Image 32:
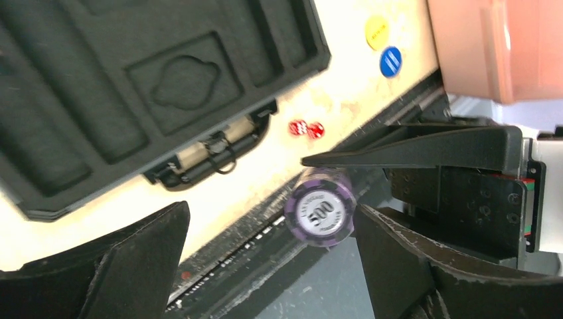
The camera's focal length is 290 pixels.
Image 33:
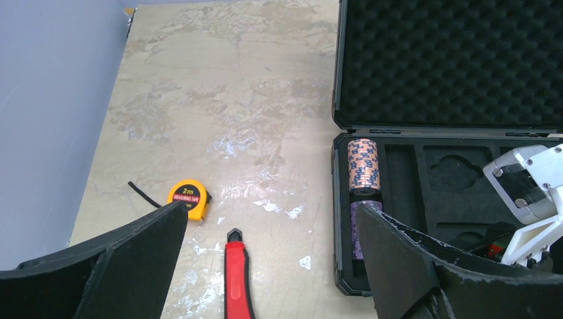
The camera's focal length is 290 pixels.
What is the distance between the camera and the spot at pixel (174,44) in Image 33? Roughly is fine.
0.56 m
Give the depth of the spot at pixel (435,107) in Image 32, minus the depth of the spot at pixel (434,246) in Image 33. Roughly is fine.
0.45 m
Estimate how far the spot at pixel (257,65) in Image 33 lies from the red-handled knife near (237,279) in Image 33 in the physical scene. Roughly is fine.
0.37 m
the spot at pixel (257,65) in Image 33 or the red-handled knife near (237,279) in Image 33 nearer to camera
The red-handled knife near (237,279) in Image 33
